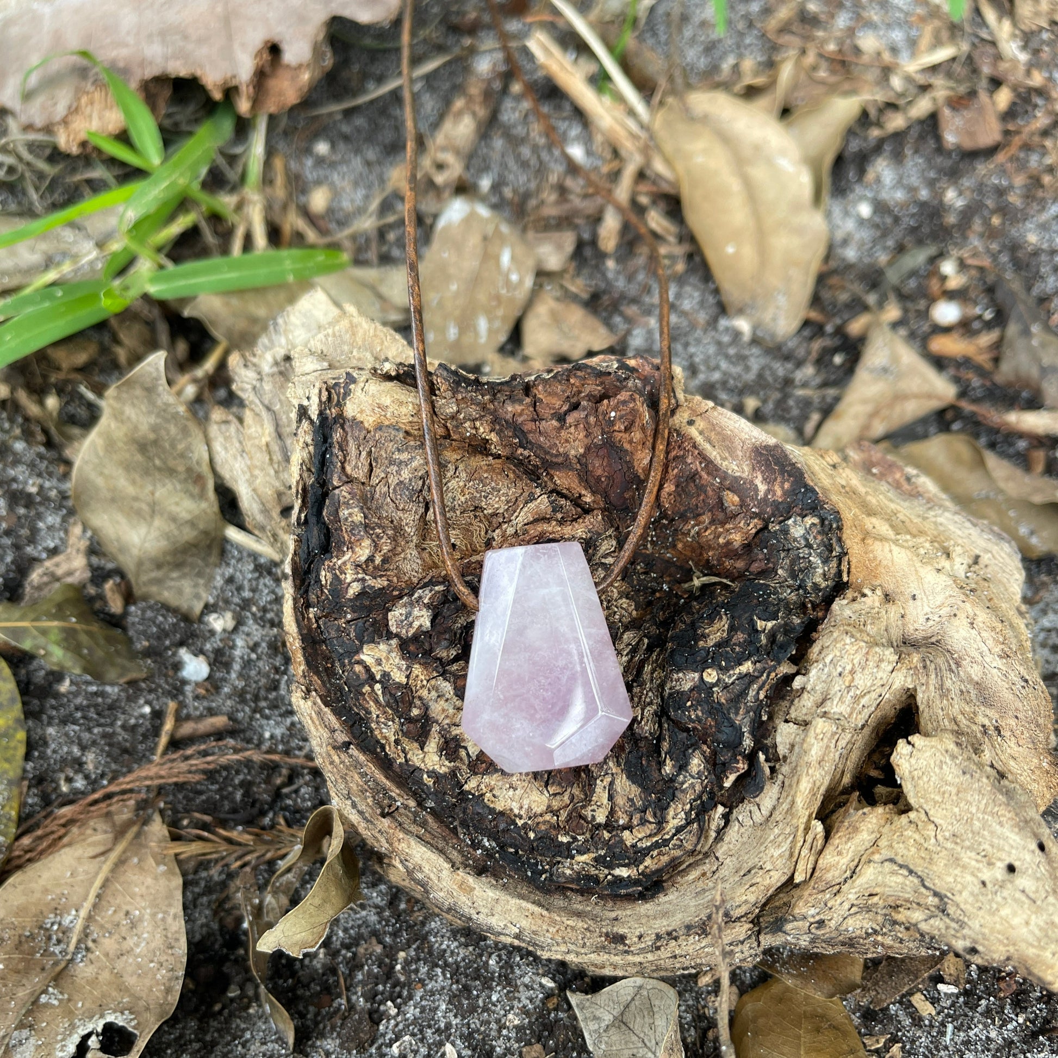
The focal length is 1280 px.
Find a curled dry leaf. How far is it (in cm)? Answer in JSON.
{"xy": [153, 490], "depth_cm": 24.1}
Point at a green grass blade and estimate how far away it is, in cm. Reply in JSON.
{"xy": [244, 271], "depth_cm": 25.2}
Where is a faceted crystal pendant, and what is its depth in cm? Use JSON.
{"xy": [543, 663], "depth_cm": 20.4}
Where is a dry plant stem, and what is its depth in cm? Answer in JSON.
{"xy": [131, 794], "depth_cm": 23.4}
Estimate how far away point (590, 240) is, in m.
0.27
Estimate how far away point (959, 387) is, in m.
0.27
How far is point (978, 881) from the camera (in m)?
0.18
